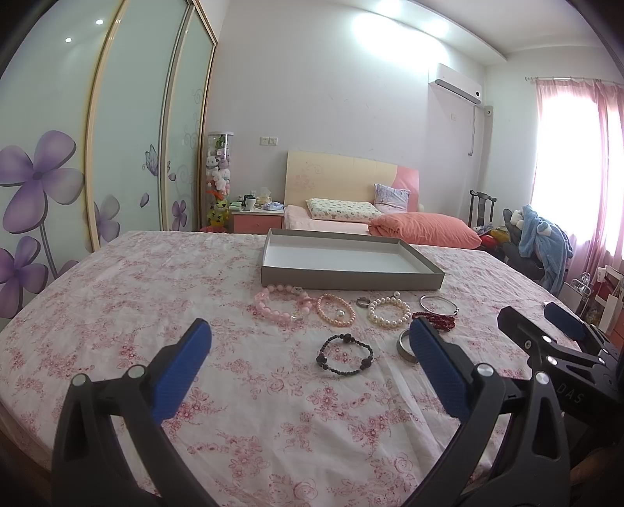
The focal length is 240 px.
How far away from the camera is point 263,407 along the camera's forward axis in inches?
6.73

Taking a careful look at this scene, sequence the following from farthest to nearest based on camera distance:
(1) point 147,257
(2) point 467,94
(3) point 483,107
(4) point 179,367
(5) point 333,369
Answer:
(3) point 483,107 → (2) point 467,94 → (1) point 147,257 → (5) point 333,369 → (4) point 179,367

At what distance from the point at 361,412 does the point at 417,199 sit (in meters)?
2.70

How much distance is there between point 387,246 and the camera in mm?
575

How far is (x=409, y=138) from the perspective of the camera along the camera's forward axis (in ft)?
7.68

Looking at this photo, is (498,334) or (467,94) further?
(467,94)

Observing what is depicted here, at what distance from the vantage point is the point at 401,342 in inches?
10.53

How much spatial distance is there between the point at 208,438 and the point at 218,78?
2.70 m

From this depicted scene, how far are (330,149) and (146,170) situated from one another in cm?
175.1

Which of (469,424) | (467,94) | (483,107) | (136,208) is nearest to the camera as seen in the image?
(469,424)

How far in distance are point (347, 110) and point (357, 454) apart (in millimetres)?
2626

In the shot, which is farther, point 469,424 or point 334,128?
point 334,128

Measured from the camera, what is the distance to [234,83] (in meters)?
1.87

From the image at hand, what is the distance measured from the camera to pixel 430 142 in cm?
238.7

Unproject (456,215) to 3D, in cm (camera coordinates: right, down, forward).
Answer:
(198.7, -52.6, 280.8)

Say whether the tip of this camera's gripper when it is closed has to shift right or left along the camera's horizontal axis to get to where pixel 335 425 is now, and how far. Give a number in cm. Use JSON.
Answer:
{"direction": "right", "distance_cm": 2.0}

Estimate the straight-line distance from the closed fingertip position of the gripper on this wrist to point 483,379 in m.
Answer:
0.09

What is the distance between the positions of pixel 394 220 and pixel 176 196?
1.61 meters

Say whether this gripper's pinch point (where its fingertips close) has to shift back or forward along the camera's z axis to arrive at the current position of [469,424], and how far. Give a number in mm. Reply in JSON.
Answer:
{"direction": "back", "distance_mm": 90}

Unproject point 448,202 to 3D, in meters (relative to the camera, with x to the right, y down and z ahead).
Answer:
(1.788, -0.681, 2.709)

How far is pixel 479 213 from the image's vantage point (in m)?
2.30

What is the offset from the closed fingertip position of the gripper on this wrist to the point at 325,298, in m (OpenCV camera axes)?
(0.021, 0.031, 0.223)

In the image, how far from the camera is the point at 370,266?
1.567ft

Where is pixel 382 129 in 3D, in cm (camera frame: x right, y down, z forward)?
(77.3, -135.2, 226.9)

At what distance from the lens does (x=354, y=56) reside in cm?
190.3

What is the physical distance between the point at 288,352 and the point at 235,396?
0.08m

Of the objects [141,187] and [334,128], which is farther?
[334,128]
